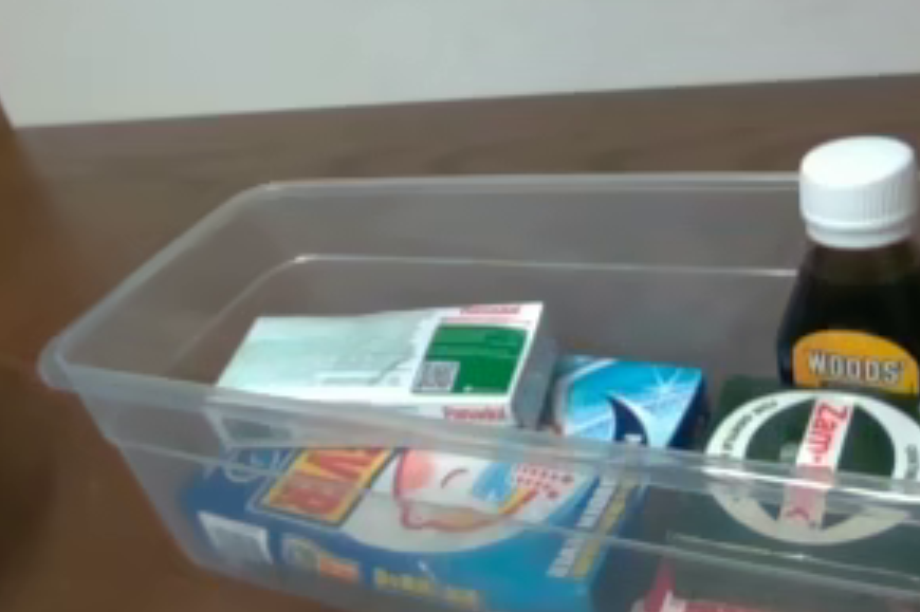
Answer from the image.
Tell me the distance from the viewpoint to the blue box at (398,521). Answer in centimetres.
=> 29.8 centimetres
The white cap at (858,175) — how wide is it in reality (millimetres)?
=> 29 millimetres
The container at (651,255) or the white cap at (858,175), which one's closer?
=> the white cap
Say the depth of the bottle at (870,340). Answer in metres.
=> 0.285 metres
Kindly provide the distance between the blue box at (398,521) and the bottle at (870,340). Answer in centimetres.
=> 14.3 centimetres
